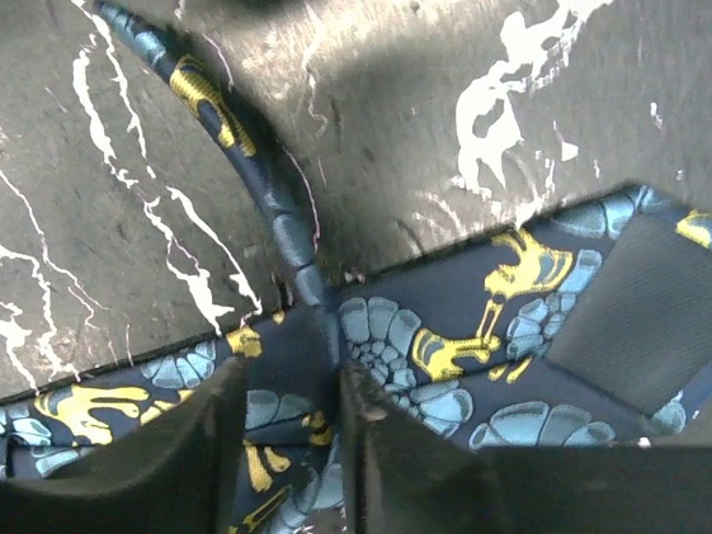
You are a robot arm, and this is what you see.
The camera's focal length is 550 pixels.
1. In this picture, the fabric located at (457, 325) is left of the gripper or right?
right
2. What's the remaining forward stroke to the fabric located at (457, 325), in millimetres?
15
